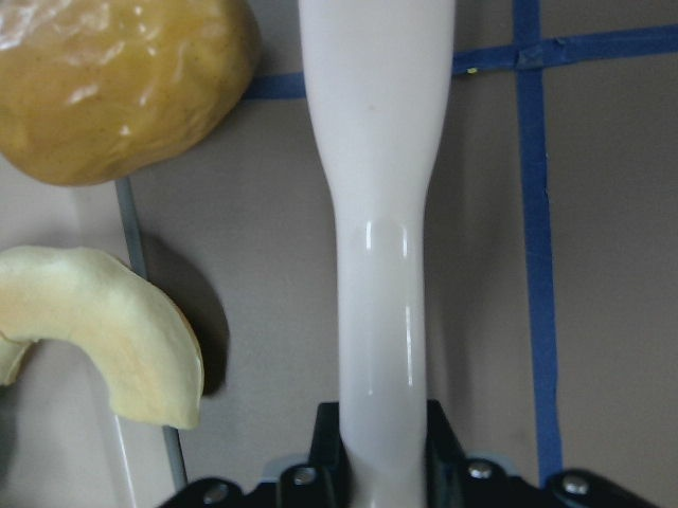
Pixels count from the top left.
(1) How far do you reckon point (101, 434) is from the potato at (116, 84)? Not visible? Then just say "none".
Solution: 14.2 cm
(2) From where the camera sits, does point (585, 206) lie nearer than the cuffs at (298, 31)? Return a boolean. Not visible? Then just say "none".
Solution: none
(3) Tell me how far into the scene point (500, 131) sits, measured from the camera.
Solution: 18.4 cm
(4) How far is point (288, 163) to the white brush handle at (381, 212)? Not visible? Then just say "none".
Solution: 8.2 cm
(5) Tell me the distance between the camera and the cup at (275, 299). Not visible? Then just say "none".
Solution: none
